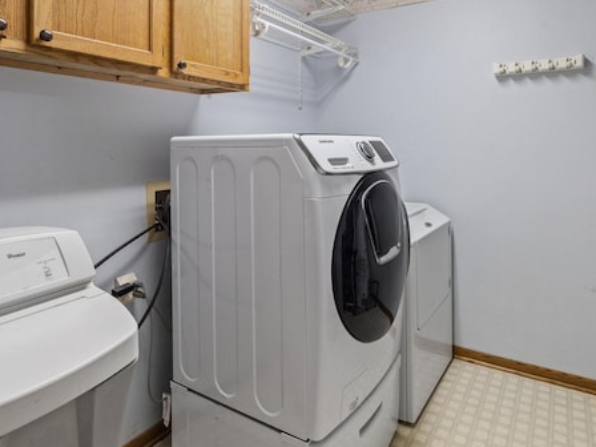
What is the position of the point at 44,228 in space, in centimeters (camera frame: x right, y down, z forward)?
(-73, 1, 128)

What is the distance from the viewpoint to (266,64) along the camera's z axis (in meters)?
2.54

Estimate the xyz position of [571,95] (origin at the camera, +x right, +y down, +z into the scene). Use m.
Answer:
(1.45, -0.68, 2.16)

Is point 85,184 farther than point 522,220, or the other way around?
point 522,220

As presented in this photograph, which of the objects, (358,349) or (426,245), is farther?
(426,245)

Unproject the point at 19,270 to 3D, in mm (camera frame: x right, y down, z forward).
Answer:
(-706, 120, 1127)

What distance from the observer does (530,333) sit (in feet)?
7.92

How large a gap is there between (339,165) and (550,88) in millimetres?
1622

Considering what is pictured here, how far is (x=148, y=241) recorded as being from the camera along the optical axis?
1877 millimetres

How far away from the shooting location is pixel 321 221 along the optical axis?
125cm

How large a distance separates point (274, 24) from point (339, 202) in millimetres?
1394

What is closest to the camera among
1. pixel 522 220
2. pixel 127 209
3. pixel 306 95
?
pixel 127 209

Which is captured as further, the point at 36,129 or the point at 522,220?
the point at 522,220

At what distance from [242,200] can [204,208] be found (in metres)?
0.21

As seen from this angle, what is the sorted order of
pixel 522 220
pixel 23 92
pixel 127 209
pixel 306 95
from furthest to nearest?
1. pixel 306 95
2. pixel 522 220
3. pixel 127 209
4. pixel 23 92

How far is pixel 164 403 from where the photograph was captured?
192 cm

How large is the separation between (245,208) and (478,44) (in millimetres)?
1845

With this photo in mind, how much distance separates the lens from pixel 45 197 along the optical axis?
152cm

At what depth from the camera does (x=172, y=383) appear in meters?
1.77

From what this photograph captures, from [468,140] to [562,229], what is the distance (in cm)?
72

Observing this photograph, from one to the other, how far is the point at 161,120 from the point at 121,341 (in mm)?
1199

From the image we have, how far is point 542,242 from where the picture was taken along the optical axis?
233 centimetres

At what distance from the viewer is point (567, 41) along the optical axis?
2.14 metres
